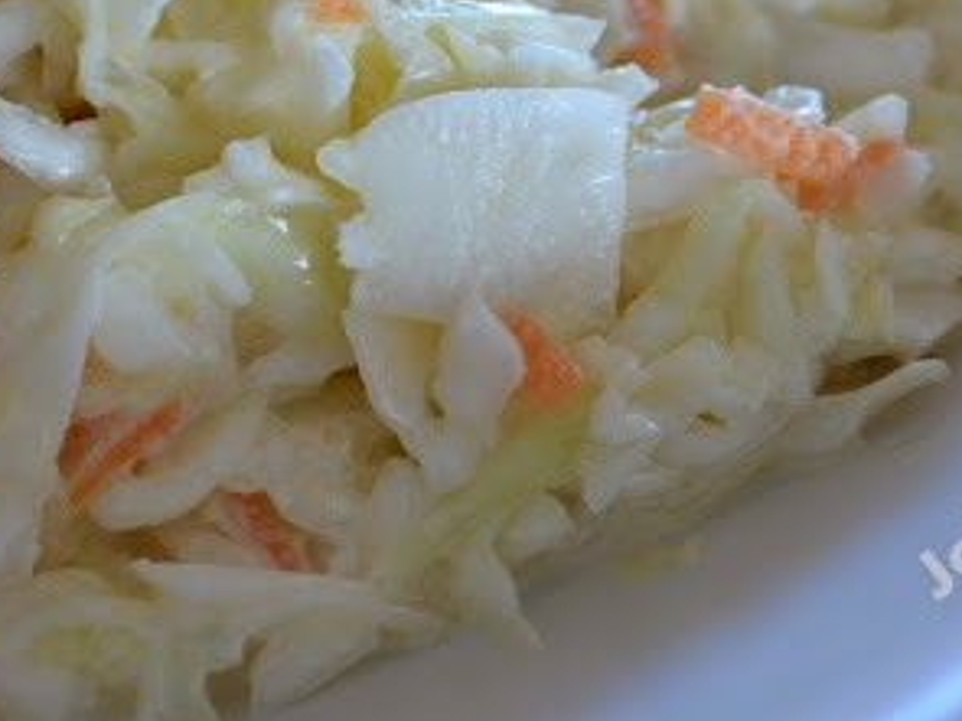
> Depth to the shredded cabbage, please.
It's roughly 6.9 in from the lens.
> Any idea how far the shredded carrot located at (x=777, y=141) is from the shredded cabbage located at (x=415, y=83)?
About 0.9 in, straight-line.
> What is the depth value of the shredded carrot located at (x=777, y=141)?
The camera is 6.9 in from the shredded carrot located at (x=777, y=141).
